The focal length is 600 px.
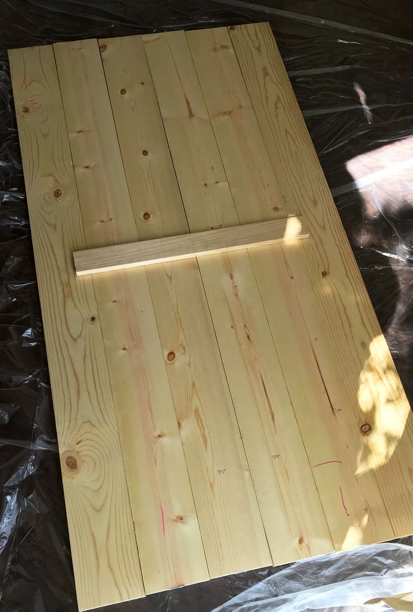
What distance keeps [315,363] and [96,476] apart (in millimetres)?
904

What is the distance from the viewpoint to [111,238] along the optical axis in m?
2.45

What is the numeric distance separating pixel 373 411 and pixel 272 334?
473 millimetres

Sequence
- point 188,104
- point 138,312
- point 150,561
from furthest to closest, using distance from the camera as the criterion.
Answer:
point 188,104 → point 138,312 → point 150,561

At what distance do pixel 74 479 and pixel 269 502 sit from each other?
0.67m

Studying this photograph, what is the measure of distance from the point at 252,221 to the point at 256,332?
51 cm

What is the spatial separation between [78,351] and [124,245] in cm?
46

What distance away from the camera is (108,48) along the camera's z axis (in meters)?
2.90

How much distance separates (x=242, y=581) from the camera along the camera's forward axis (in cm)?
210

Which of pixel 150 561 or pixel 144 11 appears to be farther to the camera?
pixel 144 11

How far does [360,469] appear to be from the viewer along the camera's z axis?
2.14m

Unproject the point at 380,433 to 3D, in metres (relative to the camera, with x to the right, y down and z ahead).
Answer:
(0.64, 0.47, 2.21)

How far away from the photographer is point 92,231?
2.46 m

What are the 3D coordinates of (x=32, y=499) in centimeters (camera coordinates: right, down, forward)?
(-62, 69, 212)

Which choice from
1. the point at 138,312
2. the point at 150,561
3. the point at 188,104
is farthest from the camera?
the point at 188,104

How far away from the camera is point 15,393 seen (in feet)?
7.44

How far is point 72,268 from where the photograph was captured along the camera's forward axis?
2.39m

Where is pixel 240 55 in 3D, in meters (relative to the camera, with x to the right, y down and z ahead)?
(0.17, -1.24, 2.96)

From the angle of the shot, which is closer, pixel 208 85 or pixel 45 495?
pixel 45 495

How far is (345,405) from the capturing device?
7.32 feet

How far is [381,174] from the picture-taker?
9.36ft

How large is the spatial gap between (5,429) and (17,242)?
0.80 m

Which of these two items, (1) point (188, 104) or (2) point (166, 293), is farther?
(1) point (188, 104)
